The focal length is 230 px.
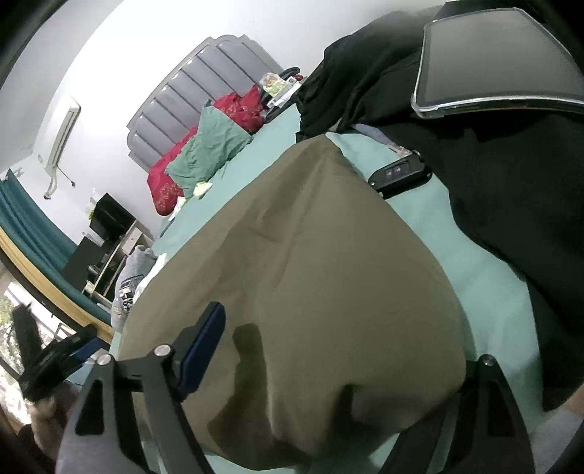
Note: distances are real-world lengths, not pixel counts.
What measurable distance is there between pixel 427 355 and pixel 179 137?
222.5 cm

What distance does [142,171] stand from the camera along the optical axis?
1.775m

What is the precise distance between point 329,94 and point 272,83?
1164mm

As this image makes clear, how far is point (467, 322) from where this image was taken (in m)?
0.105

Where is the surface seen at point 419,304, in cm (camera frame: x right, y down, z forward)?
(5.9, 2.8, 9.1)

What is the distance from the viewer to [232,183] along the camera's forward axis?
704mm

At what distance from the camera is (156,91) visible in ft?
4.495

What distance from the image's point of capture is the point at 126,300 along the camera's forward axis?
56.3 cm

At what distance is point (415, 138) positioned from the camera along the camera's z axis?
0.206 m

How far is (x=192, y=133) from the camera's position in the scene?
1.451 meters

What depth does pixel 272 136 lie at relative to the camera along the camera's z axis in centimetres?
79.0

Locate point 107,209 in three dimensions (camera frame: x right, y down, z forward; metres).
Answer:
(-1.847, -0.353, 1.609)

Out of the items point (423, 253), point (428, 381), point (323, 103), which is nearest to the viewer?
point (428, 381)

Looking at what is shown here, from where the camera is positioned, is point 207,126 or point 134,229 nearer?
point 207,126

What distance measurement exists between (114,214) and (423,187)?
7.996ft

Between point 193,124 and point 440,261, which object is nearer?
point 440,261

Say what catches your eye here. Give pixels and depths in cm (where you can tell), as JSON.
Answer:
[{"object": "black key fob", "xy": [398, 175], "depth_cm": 20.2}, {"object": "tablet", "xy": [493, 58]}]

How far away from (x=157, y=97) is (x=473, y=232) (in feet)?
7.519
